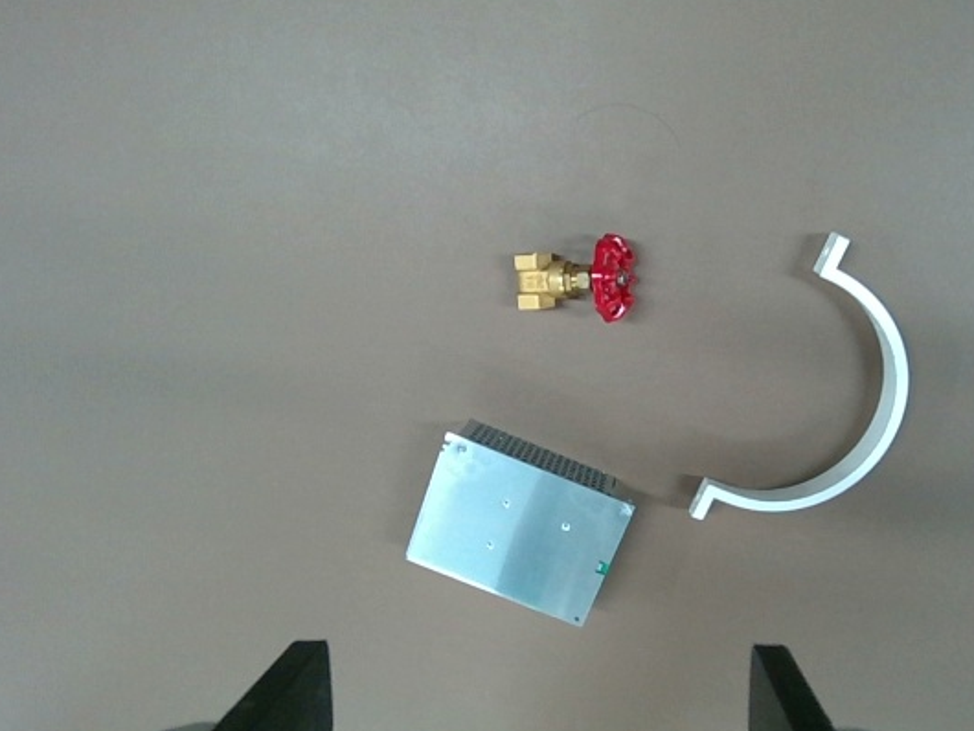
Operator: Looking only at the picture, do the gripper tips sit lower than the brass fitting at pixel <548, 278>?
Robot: yes
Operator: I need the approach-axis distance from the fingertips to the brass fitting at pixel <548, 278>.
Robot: 28.3cm
